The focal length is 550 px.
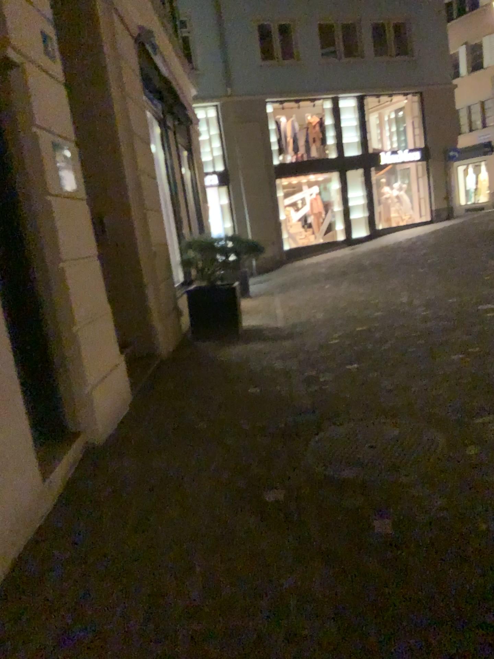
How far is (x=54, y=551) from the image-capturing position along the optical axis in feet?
7.23

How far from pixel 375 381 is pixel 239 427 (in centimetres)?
106

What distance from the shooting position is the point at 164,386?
14.5ft

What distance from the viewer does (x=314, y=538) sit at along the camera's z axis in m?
2.15

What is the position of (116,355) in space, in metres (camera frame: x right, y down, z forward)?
(-0.89, 0.23, 3.79)

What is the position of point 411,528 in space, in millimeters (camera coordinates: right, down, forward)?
(631, 782, 2100)

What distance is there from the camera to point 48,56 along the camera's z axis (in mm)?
3283

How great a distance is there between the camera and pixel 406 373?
12.5 feet

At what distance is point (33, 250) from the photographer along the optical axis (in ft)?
10.1

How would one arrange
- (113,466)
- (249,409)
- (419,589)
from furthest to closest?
(249,409) → (113,466) → (419,589)

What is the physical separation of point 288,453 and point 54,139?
223cm

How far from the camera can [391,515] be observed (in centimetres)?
221

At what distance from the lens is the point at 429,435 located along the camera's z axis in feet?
9.26

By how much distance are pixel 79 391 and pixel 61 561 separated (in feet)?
4.23

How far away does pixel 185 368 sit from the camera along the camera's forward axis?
491 centimetres

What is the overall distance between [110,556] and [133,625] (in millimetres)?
407

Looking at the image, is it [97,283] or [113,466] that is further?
[97,283]

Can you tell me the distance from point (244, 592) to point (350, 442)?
121 centimetres

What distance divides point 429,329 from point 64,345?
3043mm

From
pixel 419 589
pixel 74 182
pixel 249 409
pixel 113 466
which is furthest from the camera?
pixel 249 409

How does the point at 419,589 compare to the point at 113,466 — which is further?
the point at 113,466

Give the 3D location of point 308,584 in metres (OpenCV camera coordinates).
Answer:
(0.22, 0.90, 1.89)
